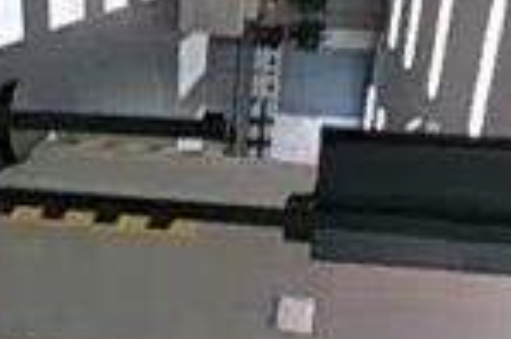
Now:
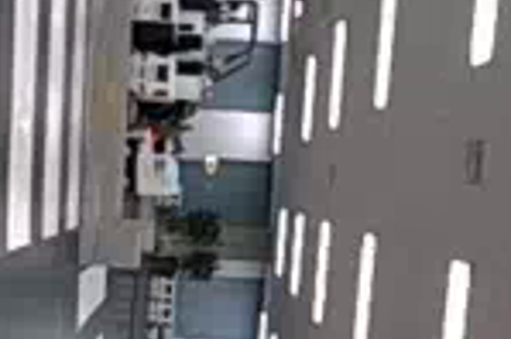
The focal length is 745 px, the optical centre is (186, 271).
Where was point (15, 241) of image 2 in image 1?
[112, 1]
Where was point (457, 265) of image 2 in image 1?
out of view
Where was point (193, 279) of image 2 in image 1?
[299, 49]
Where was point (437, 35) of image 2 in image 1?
out of view
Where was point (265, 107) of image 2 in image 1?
out of view
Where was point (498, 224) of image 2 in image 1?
out of view
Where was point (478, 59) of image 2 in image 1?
out of view
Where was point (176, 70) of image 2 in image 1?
out of view
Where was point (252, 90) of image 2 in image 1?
out of view
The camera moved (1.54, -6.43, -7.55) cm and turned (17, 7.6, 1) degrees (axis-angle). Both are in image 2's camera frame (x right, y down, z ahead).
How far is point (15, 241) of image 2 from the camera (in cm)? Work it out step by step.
Match in image 1: (112, 1)
Lens distortion: small
Corrected for the turn = (112, 1) rotated by (-17, -7.6, -1) degrees = (14, 232)
Disparity in y = 232 - 241 = -9 px, too small to triangulate
Depth ~ 444.3 cm
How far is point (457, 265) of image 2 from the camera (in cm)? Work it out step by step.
Match in image 1: out of view, so can't triangulate
Depth ~ 448.7 cm
